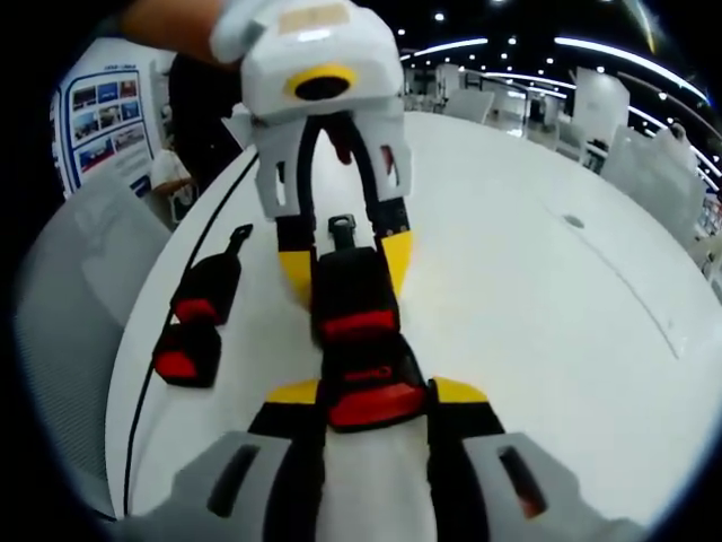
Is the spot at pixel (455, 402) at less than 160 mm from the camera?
Yes.
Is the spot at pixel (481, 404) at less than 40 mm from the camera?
No.
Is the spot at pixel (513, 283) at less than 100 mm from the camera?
No.
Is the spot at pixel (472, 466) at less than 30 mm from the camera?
No.
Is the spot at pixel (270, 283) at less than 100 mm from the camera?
No.
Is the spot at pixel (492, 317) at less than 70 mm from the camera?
No.
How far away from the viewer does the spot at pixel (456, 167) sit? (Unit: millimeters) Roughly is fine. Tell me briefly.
Somewhere near 387 mm.
